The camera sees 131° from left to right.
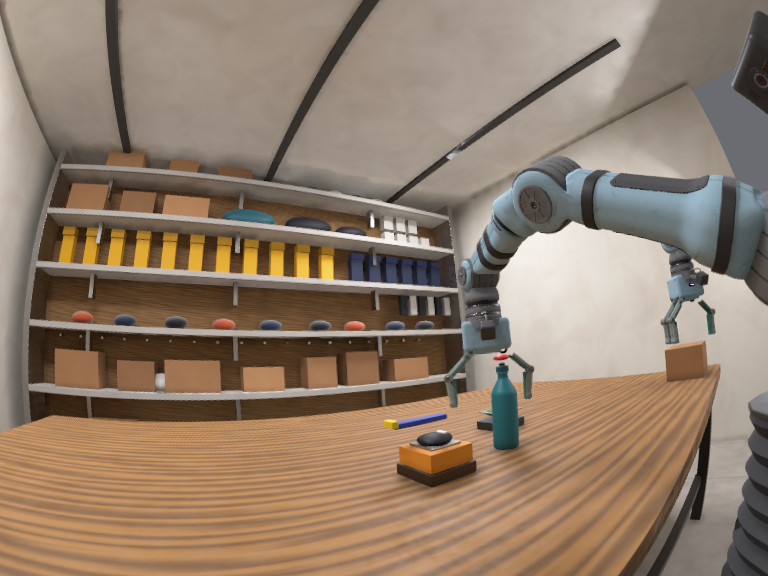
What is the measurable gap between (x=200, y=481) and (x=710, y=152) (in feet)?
12.040

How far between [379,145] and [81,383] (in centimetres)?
351.0

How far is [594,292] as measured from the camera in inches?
110.13

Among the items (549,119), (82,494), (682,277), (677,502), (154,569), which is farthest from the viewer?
(549,119)

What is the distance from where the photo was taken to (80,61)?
1312mm

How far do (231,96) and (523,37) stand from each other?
2.238 meters

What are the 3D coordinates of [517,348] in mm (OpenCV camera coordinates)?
(1513, 686, 3576)

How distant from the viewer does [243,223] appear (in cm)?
288.5

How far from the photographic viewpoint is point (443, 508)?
0.450 meters

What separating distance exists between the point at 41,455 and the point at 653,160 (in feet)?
13.267

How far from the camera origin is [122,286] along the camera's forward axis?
247.4cm

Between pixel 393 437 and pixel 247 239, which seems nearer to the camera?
pixel 393 437

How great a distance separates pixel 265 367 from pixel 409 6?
3.025 metres

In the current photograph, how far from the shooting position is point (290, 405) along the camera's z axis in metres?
3.097

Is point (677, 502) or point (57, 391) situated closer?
point (677, 502)

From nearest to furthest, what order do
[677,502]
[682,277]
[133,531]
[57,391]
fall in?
1. [133,531]
2. [682,277]
3. [677,502]
4. [57,391]

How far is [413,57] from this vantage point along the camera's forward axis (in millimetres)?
2015

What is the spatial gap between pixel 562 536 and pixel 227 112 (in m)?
3.123

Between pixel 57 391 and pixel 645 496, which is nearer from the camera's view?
pixel 645 496

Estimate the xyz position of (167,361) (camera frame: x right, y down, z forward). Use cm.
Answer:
(-182.0, 61.8, 238.4)

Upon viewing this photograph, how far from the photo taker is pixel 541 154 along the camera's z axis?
128.52 inches

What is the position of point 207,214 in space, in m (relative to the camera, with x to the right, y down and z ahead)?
(-1.659, -0.691, 2.819)

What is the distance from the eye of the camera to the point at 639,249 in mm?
2394
